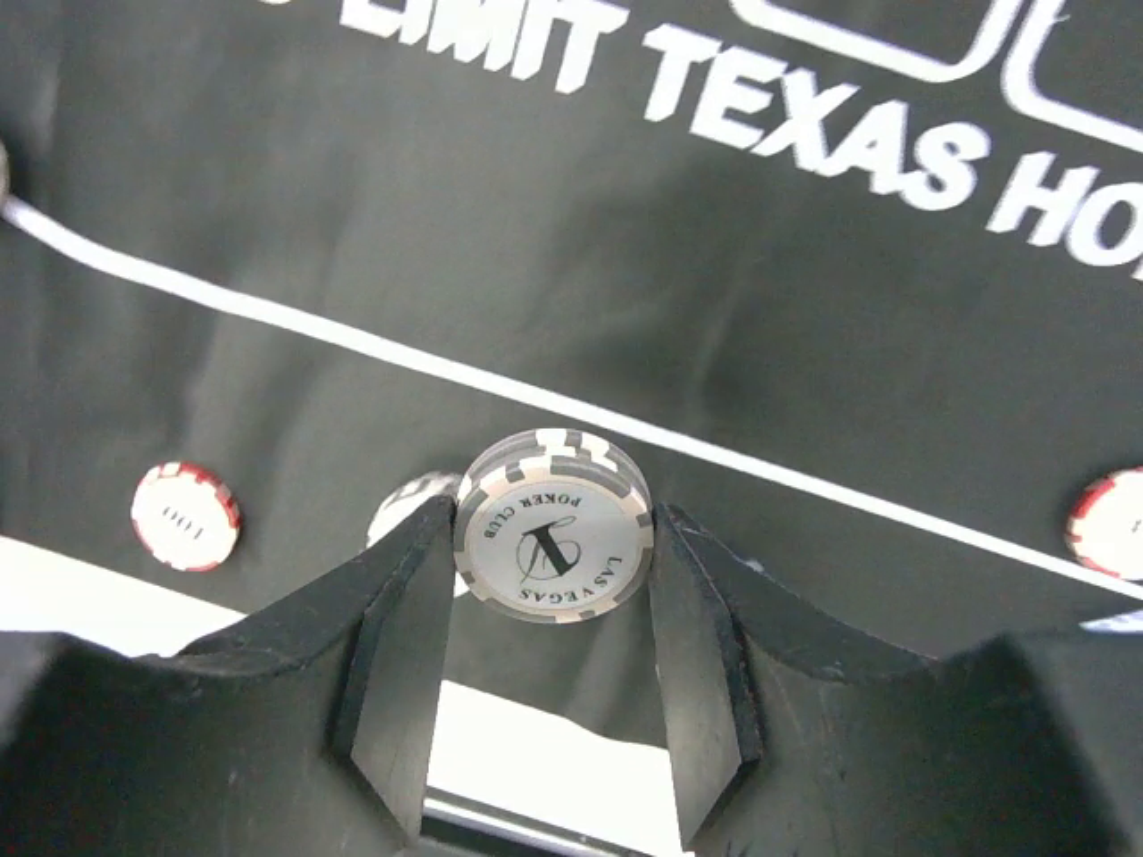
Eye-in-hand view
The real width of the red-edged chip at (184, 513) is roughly 41 millimeters.
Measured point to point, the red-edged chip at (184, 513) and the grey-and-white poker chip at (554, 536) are 188 millimeters apart.
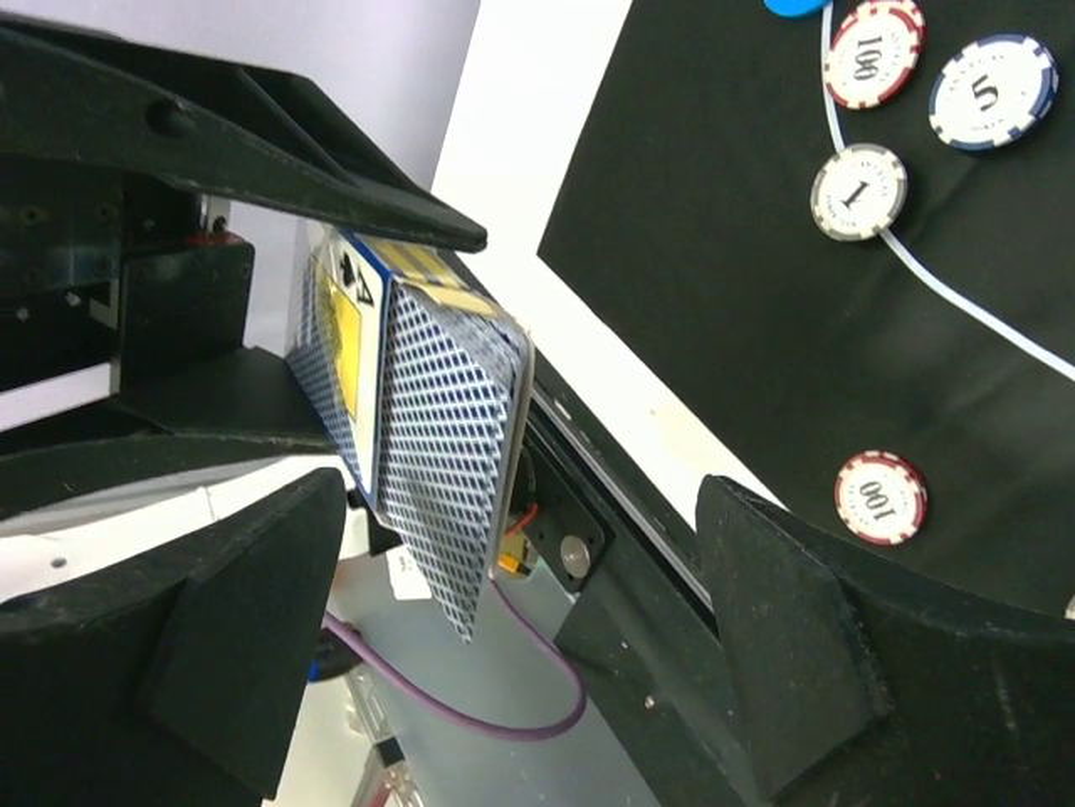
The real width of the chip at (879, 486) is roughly 39 millimeters.
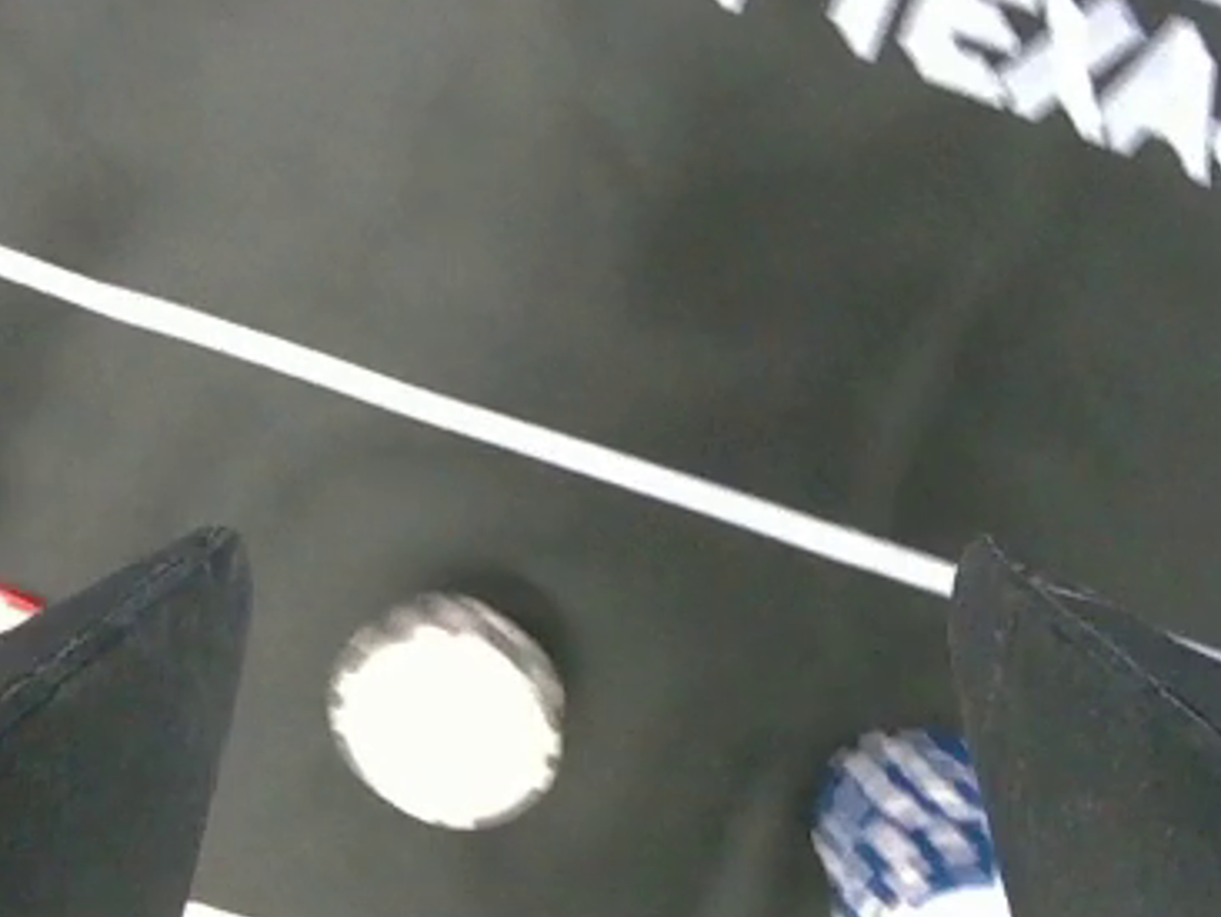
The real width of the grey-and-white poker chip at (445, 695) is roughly 48 millimeters.
